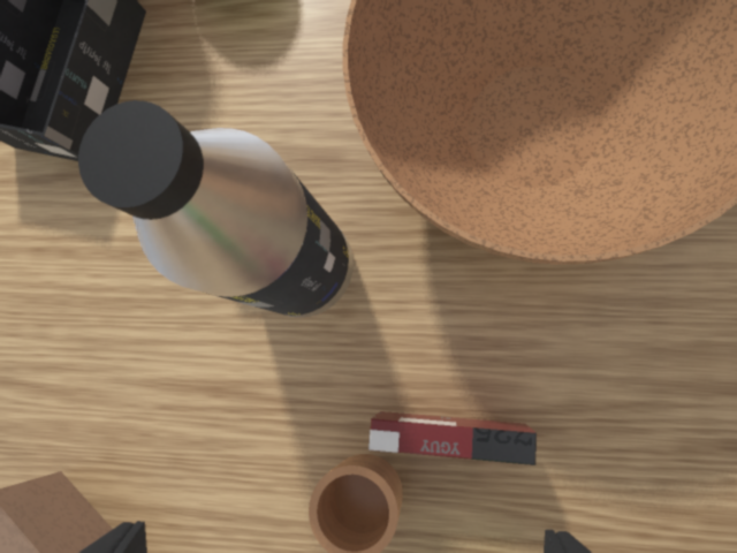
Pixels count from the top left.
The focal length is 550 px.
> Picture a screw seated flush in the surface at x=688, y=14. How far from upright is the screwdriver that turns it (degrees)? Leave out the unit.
59
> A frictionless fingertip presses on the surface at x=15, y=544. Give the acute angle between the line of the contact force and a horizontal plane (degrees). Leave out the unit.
90
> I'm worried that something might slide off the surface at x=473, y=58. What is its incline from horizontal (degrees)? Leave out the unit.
39
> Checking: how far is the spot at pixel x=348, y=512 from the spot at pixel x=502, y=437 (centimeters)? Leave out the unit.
10
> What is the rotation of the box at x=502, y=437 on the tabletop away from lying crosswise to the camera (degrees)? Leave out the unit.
4
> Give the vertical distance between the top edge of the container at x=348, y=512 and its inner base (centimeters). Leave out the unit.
4
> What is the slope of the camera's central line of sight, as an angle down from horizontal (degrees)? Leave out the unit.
78
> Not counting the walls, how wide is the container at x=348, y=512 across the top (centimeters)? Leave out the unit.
3
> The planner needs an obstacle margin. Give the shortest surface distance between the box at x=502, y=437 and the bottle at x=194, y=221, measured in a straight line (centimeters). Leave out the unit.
6
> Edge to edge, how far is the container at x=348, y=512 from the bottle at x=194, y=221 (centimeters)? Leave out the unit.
8
